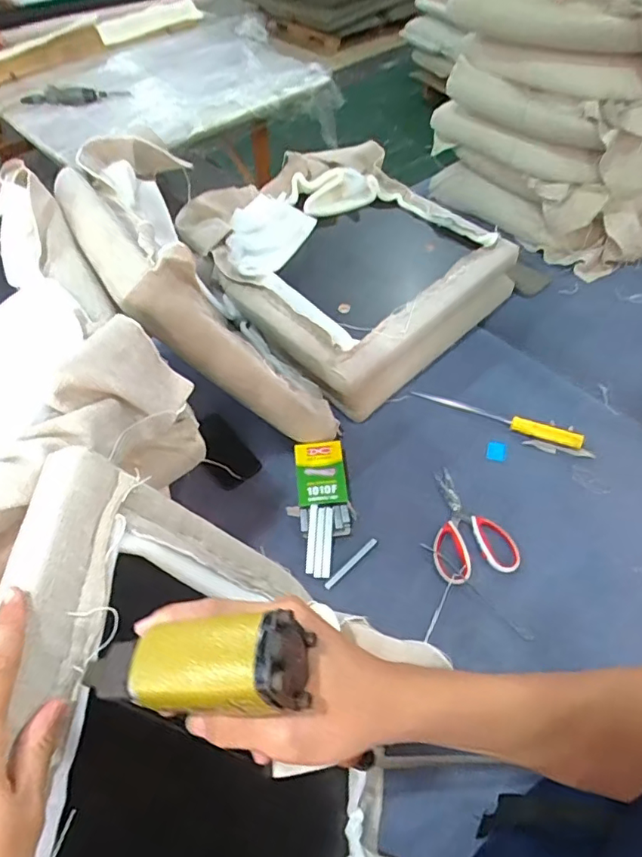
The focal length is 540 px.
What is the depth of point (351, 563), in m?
0.77
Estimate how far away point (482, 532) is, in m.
0.80
